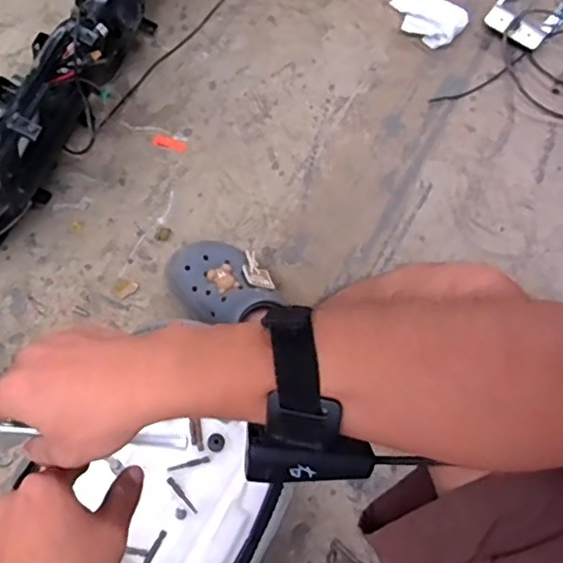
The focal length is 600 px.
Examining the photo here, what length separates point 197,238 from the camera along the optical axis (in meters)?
0.83

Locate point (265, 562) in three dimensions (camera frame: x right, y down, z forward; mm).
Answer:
(-23, 339, 715)

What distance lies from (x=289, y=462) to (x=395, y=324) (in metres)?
0.10

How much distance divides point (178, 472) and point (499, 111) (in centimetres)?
71.2

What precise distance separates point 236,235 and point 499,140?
1.376 ft

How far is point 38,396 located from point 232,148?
2.079 ft

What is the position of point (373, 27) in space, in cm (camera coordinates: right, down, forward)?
(14.0, -40.4, 99.0)

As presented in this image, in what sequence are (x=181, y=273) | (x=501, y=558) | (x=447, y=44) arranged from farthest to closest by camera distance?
(x=447, y=44)
(x=181, y=273)
(x=501, y=558)

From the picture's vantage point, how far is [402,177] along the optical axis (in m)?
0.90

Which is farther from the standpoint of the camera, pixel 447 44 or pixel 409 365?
pixel 447 44

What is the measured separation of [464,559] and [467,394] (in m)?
0.16

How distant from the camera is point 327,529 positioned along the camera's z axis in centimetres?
72.3

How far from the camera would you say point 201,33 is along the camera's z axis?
960 millimetres

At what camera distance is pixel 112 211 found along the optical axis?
83.4cm

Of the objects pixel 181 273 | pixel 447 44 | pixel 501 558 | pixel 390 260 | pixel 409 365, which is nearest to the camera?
pixel 409 365

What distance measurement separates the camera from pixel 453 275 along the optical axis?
0.35 m

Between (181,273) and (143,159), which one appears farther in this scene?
(143,159)

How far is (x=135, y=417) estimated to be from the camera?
0.30m

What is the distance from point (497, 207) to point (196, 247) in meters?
0.44

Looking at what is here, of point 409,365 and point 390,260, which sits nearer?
point 409,365

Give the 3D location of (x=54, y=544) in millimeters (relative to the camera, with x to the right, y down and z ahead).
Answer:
(-119, 137, 294)

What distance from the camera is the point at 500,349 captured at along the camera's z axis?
27.0 cm

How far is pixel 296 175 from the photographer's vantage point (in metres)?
0.89
